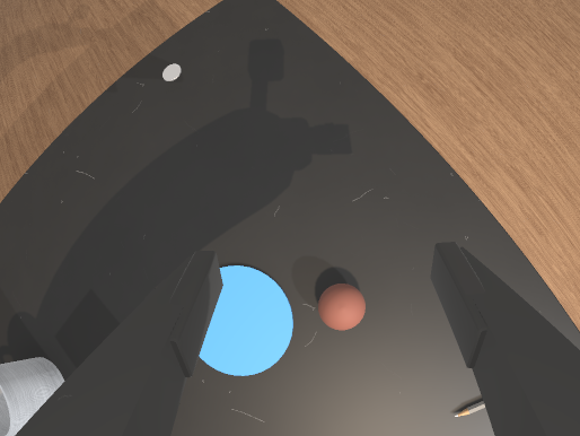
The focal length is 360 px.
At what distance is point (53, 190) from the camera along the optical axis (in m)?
0.370

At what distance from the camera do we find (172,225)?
0.344 meters

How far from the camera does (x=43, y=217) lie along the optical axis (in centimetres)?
36.6

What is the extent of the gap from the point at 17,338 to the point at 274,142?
1.309ft

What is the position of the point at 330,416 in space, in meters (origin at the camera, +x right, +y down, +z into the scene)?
(0.034, 0.183, 0.296)

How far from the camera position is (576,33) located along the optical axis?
109.7 cm

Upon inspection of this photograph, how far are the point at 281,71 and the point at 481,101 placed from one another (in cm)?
103.5

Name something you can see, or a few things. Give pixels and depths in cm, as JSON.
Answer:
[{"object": "ball", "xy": [341, 306], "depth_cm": 27.4}, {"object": "coin", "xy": [172, 72], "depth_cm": 37.4}, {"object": "coaster", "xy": [247, 323], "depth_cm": 31.6}, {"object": "mug", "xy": [18, 391], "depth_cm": 25.7}]

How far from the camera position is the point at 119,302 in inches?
13.28

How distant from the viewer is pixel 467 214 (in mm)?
313

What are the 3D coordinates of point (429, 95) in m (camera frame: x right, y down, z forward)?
(0.475, -0.421, 1.119)

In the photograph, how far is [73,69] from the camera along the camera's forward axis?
133.1 cm

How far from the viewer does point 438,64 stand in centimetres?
113.6
